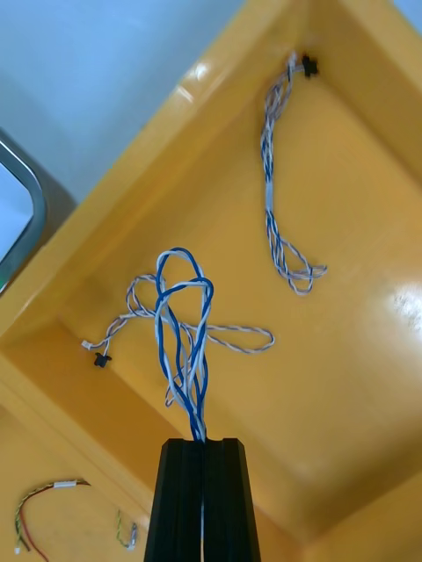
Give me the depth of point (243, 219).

0.253 metres.

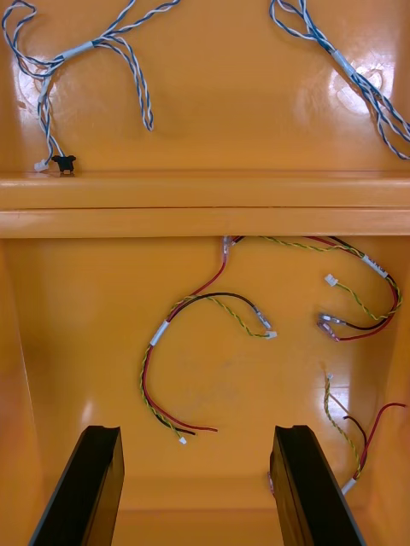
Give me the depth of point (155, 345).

0.266 metres.

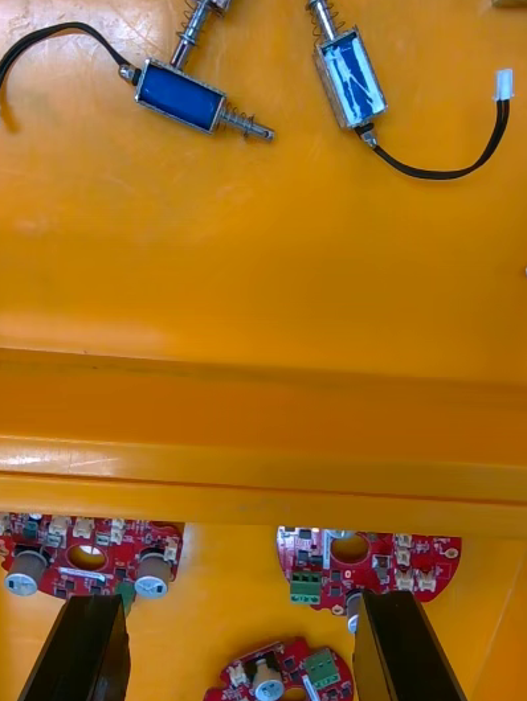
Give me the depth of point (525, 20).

0.195 metres.

